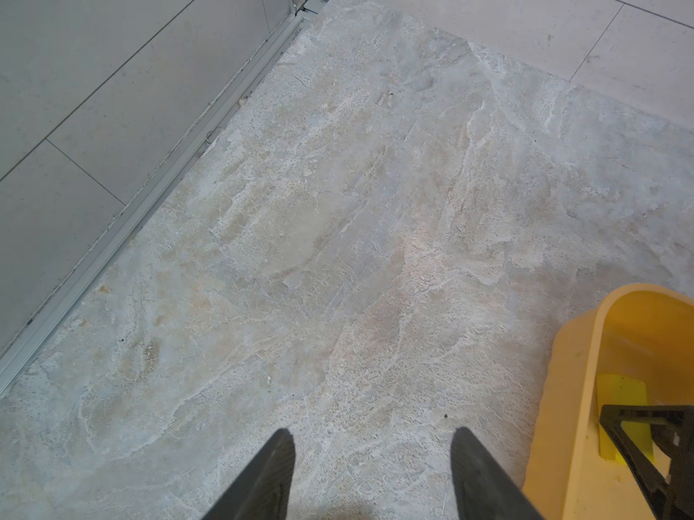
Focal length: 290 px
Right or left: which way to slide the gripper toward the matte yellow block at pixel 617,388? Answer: Right.
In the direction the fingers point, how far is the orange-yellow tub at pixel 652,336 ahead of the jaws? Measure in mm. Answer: 132 mm.
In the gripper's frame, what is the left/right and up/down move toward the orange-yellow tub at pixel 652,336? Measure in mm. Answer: Right by 233 mm, down by 67 mm.
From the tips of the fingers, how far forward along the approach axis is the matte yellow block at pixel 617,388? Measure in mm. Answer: 104 mm.
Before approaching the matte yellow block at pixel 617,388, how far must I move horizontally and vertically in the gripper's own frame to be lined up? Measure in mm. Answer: Right by 194 mm, down by 93 mm.
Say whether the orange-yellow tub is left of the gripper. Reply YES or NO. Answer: NO.
